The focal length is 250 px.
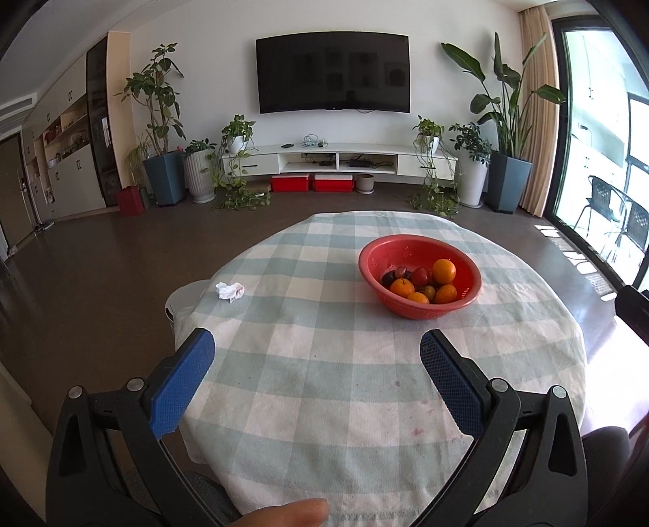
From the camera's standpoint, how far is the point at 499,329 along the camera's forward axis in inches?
11.74

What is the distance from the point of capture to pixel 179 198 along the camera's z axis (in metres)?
2.27

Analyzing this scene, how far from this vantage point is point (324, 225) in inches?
23.61

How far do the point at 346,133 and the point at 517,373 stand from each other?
2286 millimetres

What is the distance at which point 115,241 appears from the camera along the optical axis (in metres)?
1.73

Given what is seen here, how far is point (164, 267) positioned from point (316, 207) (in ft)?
3.94

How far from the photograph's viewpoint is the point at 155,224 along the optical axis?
1928 millimetres

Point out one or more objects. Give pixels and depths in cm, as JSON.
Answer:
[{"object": "red plastic bowl", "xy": [409, 310], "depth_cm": 31.2}, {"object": "crumpled white tissue", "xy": [230, 291], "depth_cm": 37.3}]

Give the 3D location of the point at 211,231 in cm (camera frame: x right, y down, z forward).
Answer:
(-77.1, -20.5, 171.8)

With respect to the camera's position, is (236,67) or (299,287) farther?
(236,67)

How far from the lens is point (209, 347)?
0.10 metres

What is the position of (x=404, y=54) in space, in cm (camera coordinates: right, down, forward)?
(76.6, -178.5, 153.3)

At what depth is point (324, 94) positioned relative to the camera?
1.86m

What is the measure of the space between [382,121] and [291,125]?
84.1 cm

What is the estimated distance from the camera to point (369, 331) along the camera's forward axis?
32.8 cm

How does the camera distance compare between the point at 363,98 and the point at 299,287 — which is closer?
the point at 299,287

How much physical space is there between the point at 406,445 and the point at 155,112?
3041 millimetres

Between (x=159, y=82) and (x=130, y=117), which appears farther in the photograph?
(x=130, y=117)
